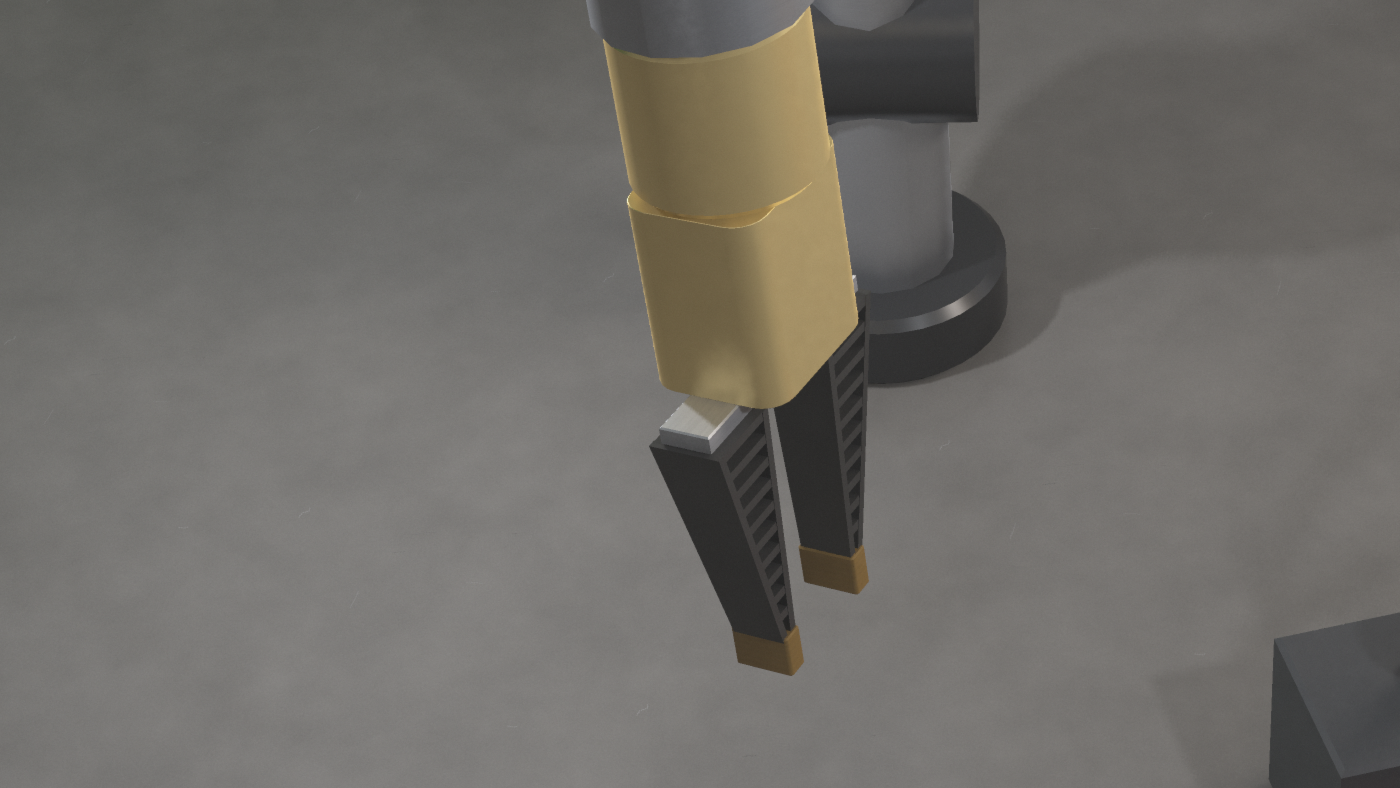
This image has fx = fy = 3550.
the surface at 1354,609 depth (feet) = 4.5
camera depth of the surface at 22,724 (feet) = 4.6
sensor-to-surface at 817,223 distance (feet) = 3.2
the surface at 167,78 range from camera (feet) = 5.6
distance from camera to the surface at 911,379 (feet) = 4.9
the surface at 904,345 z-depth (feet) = 4.9
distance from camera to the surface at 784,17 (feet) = 3.1
